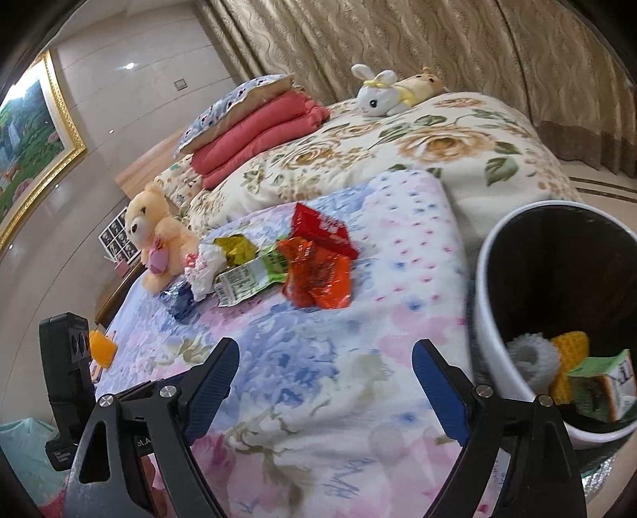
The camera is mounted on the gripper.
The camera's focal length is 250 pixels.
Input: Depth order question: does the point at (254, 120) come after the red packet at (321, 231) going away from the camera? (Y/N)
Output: Y.
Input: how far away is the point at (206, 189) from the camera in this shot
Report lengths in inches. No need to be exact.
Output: 38
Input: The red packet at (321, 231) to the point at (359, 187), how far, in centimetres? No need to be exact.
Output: 18
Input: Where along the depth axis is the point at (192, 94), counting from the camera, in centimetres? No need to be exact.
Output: 120
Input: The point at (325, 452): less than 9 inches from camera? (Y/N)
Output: Y.
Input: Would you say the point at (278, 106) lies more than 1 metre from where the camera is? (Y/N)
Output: N.
